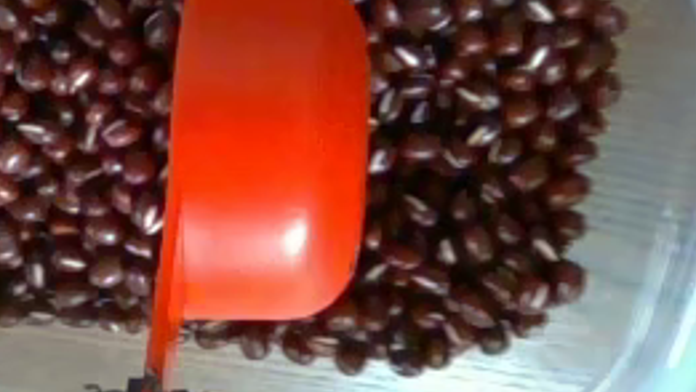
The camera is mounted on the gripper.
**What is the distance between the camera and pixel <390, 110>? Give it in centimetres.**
Maybe 16.2 cm.

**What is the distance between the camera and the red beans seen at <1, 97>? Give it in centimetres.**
Maybe 14.2 cm.

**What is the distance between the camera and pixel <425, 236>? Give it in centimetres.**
Maybe 17.0 cm.

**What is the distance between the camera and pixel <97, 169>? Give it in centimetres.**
Maybe 14.9 cm.

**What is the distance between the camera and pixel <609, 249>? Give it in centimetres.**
Maybe 22.2 cm.

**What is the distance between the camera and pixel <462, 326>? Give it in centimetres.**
Maybe 17.4 cm.

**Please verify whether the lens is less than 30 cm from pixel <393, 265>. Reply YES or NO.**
YES.

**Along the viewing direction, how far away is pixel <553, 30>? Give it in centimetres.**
Roughly 16.1 cm from the viewpoint.

